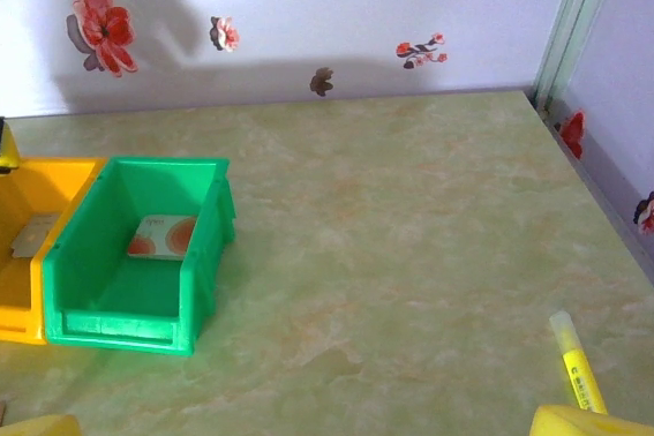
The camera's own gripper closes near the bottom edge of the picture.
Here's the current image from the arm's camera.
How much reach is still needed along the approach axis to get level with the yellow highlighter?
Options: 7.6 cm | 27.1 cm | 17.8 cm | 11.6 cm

17.8 cm

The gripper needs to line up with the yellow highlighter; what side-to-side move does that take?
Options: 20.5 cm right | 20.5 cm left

20.5 cm right

